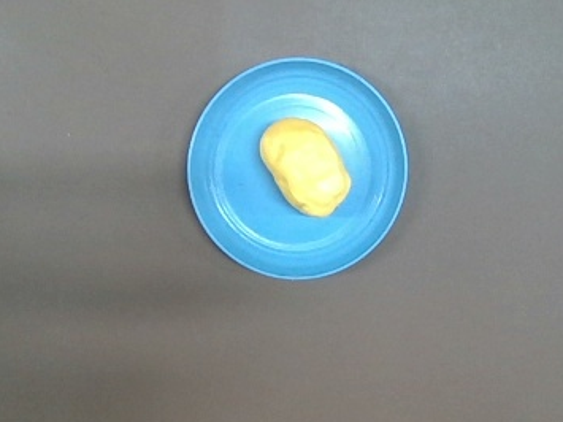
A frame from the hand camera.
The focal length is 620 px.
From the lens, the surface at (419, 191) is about 57.7 centimeters away.
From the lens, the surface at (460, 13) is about 55.3 centimeters away.
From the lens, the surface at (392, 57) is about 56.0 centimeters away.
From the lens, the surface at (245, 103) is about 56.2 centimeters away.
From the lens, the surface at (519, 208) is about 57.7 centimeters away.
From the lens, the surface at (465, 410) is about 60.9 centimeters away.
